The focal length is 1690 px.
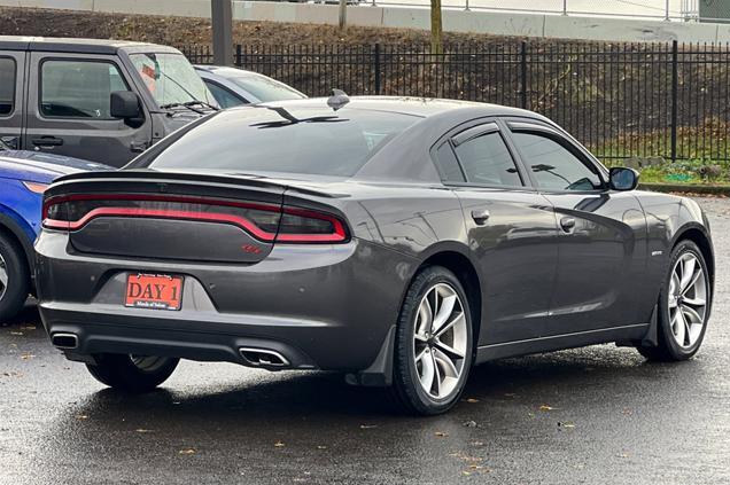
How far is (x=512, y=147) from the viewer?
8859 millimetres

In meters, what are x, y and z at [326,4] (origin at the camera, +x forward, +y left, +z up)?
(40.94, 0.93, 5.78)

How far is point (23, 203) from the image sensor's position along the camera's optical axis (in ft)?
36.6

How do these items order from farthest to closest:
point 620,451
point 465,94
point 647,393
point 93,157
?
point 465,94 → point 93,157 → point 647,393 → point 620,451

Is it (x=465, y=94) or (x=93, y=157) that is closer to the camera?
(x=93, y=157)

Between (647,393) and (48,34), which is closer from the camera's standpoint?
(647,393)

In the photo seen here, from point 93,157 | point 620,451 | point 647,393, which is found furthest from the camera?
point 93,157

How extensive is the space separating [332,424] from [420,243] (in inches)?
36.6

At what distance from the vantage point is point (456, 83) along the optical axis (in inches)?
1416

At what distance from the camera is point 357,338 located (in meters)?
7.51

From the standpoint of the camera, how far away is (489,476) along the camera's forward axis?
6679 mm

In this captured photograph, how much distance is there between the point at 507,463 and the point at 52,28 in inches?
1414

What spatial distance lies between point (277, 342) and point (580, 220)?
227cm

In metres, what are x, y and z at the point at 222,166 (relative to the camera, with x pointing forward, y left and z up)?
(8.18, 0.69, 0.37)

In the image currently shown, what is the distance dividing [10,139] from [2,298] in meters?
3.86

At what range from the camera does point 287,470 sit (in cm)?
673

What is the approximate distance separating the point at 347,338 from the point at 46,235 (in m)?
1.63

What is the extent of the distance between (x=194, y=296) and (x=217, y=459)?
865 millimetres

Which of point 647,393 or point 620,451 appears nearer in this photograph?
point 620,451

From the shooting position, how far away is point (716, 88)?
3518 centimetres

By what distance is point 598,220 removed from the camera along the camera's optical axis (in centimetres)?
911

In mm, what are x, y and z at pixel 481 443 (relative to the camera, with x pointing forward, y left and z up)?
(7370, -508, -875)

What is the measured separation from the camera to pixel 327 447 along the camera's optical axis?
722cm
